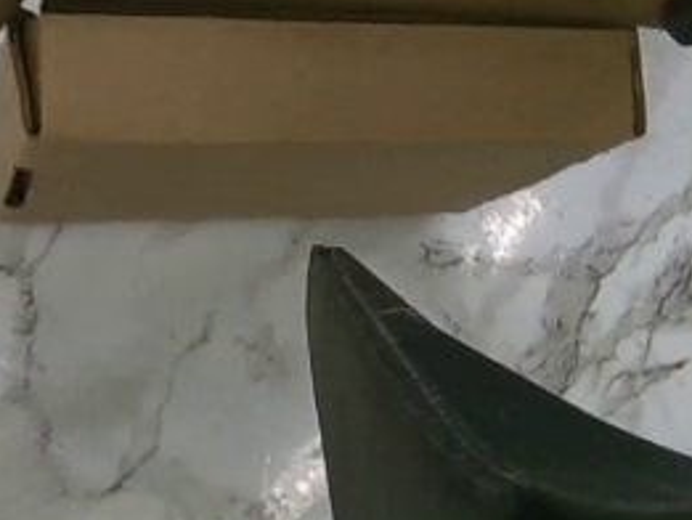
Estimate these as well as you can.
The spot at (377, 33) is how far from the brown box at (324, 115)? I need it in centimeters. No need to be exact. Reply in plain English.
Measured in 3D, the distance from the brown box at (324, 115) to the spot at (377, 33) is 2 cm.

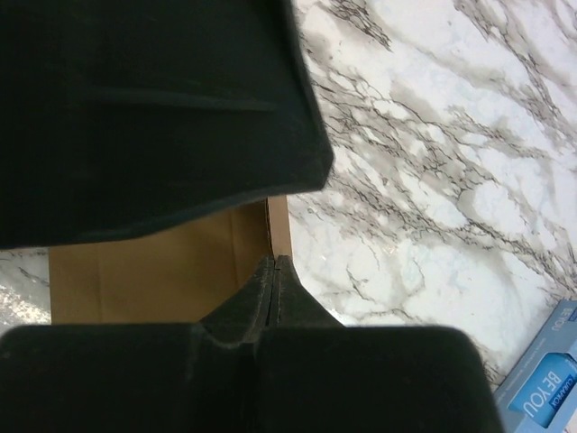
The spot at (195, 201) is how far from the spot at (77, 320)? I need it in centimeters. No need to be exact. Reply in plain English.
Measured in 3D, the distance from the spot at (77, 320) to the spot at (195, 201) is 17 cm.

